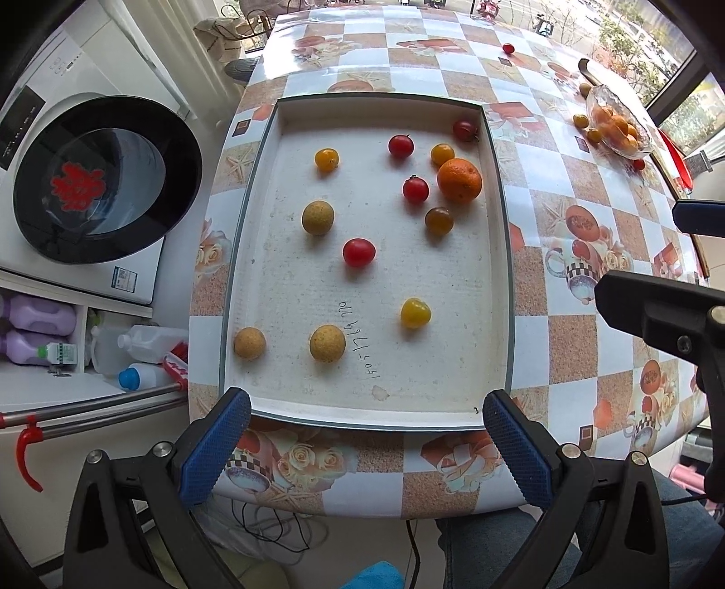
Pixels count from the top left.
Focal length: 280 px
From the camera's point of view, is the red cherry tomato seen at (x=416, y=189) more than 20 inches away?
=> no
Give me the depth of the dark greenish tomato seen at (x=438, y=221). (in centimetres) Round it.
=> Depth: 21 centimetres.
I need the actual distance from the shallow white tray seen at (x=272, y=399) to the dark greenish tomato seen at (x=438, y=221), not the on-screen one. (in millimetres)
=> approx 196 millimetres
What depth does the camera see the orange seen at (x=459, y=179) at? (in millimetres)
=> It's about 200 millimetres away.
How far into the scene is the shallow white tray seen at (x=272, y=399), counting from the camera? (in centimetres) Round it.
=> 21 centimetres or so.
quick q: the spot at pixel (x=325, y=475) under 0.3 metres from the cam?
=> yes
